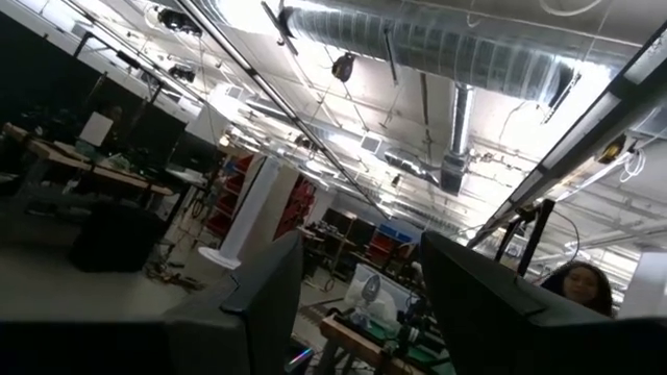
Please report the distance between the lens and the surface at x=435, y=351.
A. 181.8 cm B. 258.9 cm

A

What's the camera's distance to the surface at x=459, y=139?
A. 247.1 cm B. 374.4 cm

B

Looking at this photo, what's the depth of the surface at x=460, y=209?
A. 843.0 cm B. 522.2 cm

B

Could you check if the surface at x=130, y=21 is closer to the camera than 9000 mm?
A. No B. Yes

B

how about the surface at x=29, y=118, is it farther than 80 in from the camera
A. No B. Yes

B

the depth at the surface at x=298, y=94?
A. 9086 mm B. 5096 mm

B

